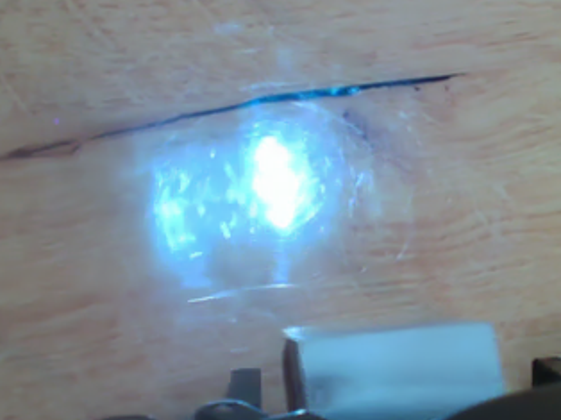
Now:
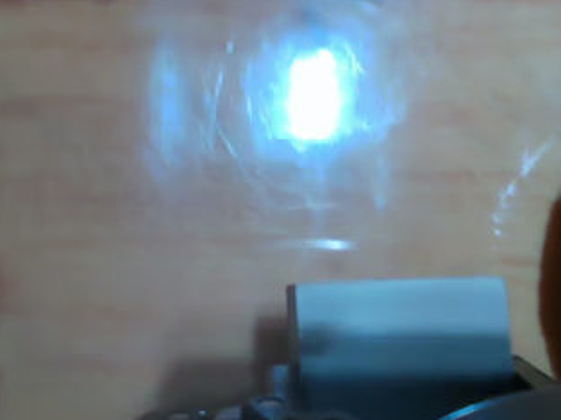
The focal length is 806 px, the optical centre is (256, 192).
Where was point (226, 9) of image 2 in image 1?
[238, 135]
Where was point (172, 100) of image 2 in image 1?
[187, 276]
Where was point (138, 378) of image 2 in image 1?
out of view
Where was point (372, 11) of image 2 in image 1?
[439, 100]
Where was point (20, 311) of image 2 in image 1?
out of view
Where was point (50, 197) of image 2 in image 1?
out of view
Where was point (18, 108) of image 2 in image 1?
out of view
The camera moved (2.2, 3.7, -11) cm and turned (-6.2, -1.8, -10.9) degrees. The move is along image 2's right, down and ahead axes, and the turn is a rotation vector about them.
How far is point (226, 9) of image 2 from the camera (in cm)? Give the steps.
Same point in image 1: (238, 135)
Lens distortion: small
Without the rotation = (238, 135) rotated by (6.2, 1.8, 10.9) degrees = (283, 47)
Shift in x = 283 - 226 = 57 px
Pixels from centre = 283 - 256 = 27 px
Depth = (focal length * move right - pixels from centre * move ahead) / shift = (806 * 2.2 - 27 * (-11)) / 57 = (1773.2 - (-297)) / 57 = 2070.2 / 57 = 36.3 cm
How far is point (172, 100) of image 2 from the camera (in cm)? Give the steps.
Same point in image 1: (187, 276)
Lens distortion: small
Without the rotation = (187, 276) rotated by (6.2, 1.8, 10.9) degrees = (206, 177)
Shift in y = 177 - 100 = 77 px
Pixels from centre = 177 - 192 = -15 px
Depth = (focal length * move down - pixels from centre * move ahead) / shift = (806 * 3.7 - (-15) * (-11)) / 77 = (2982.2 - 165) / 77 = 2817.2 / 77 = 36.6 cm
